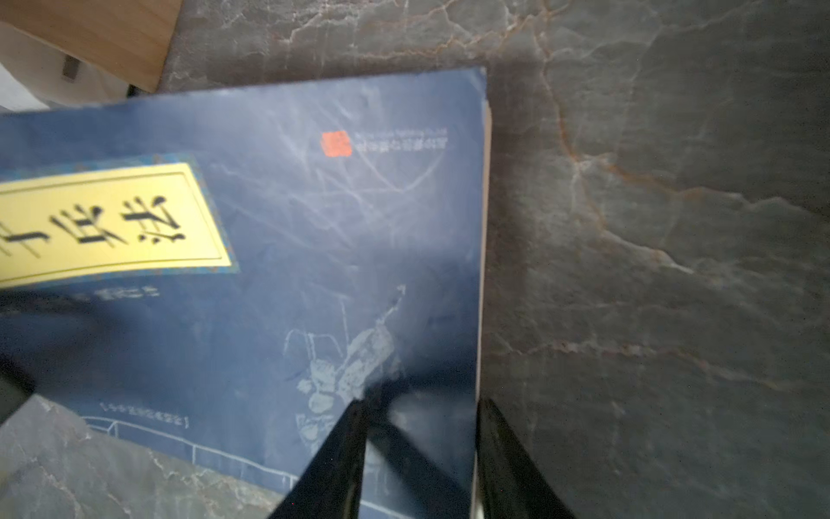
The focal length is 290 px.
Which is it in the photo: is the book to the left or to the right of the yellow label?
Answer: right
In which vertical direction within the image would the gripper move away from the yellow label?
Answer: down
up or down in the image to move the gripper toward the book?
Answer: up
